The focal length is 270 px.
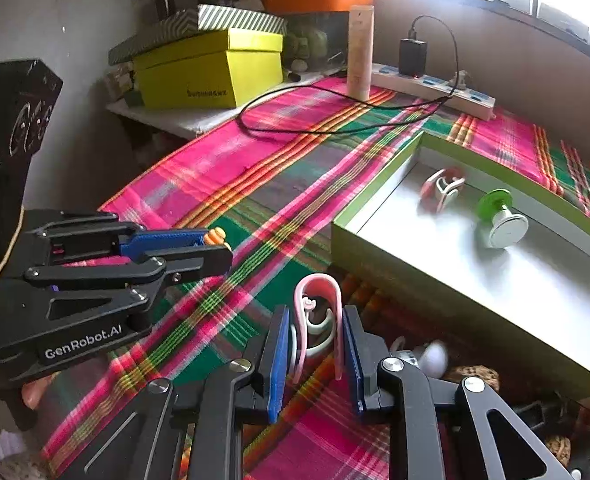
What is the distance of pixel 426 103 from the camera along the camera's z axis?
322mm

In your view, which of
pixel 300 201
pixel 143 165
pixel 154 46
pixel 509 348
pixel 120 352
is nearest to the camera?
pixel 509 348

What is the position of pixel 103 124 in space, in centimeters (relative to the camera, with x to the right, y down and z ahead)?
(-67.6, -40.1, 70.9)

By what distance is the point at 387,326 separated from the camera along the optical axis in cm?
14.0

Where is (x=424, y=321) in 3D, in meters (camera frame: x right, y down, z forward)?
(0.073, 0.047, 0.137)

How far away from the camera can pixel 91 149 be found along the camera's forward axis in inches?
28.18

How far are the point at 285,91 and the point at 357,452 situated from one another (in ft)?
1.51

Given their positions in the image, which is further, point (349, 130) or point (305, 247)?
point (349, 130)

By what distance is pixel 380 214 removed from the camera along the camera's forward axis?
0.19 meters

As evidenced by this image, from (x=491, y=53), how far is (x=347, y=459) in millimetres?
658

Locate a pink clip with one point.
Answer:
(317, 282)

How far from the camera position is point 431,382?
68 millimetres

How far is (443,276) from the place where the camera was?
153mm

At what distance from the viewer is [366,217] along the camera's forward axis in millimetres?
185

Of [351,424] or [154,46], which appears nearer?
[351,424]

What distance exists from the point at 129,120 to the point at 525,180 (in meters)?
1.03

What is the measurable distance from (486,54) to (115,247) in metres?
0.66

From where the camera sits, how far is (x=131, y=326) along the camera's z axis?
0.283 ft

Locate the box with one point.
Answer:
[482, 267]
